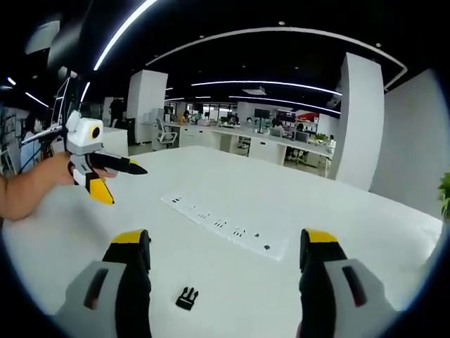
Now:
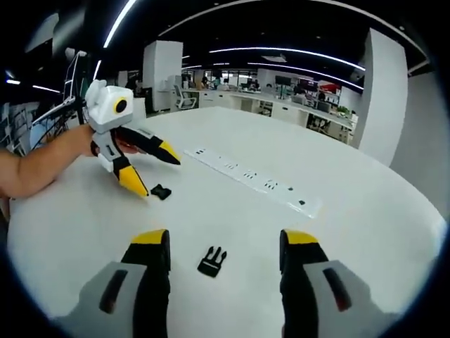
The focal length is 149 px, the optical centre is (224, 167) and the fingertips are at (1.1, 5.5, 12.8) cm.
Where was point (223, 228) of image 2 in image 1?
[196, 272]
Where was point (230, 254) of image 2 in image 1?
[201, 294]
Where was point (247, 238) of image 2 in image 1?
[216, 281]
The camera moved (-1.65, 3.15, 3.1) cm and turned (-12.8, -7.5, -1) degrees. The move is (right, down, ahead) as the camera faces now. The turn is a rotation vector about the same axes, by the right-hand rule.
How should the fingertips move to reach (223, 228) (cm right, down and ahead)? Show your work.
In image 1: (196, 272)
Lens distortion: too large to triangulate
Estimated depth ~ 16.2 cm
Right of the camera ~ -0.1 cm
Down from the camera ~ 7.0 cm
Offset = (right, down, depth) - fingertips = (-0.1, 7.0, 16.2) - (1.1, 5.5, 12.8) = (-1.2, 1.5, 3.4) cm
Would the fingertips close on that exact spot? no
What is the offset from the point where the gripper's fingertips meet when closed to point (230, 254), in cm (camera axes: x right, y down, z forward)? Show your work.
In image 1: (201, 294)
Lens distortion: too large to triangulate
Estimated depth ~ 13.3 cm
Right of the camera ~ 0.6 cm
Down from the camera ~ 8.8 cm
Offset = (right, down, depth) - fingertips = (0.6, 8.8, 13.3) - (1.1, 5.5, 12.8) = (-0.5, 3.3, 0.5) cm
Would the fingertips close on that exact spot? no
